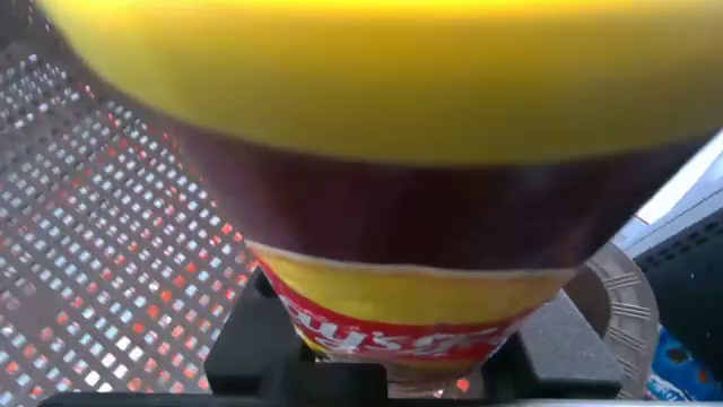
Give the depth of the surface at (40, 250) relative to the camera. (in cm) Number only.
25.3
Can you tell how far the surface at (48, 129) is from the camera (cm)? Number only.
29.9
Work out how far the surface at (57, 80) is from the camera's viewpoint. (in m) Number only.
0.320
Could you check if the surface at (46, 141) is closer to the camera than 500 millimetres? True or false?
True.
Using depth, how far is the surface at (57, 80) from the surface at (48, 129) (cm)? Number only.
5.3
